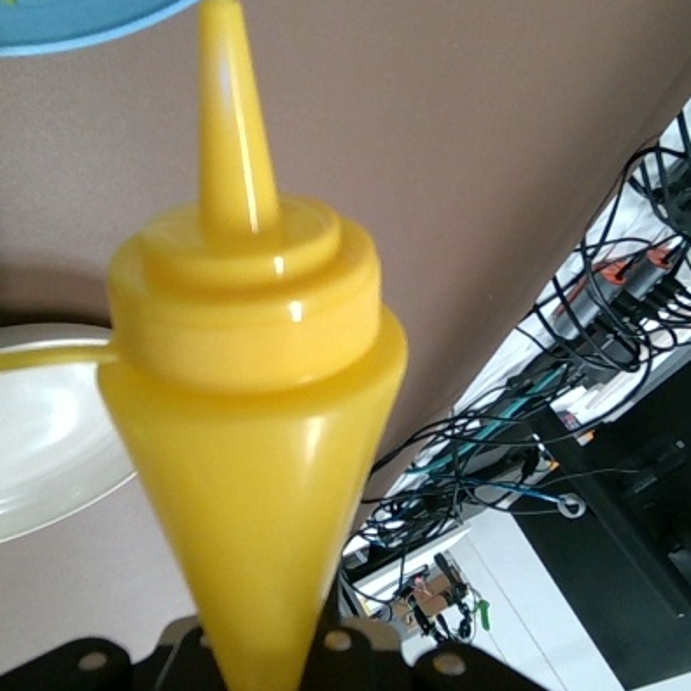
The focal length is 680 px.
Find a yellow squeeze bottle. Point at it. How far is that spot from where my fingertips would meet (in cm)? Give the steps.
Where the fingertips would meet: pixel (295, 590), depth ≈ 16.4 cm
Yellow squeeze bottle: pixel (252, 380), depth ≈ 8.8 cm
Ahead = object depth - fingertip depth = 8.8 - 16.4 = -7.6 cm
Right of the fingertips ≈ -0.1 cm
Down from the fingertips ≈ -5.5 cm
Total distance = sqrt(ahead^2 + right^2 + down^2) = sqrt((-7.6)^2 + (-0.1)^2 + (-5.5)^2) = 9.4 cm
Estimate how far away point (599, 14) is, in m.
0.359
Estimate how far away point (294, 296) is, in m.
0.088
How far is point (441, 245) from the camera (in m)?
0.474
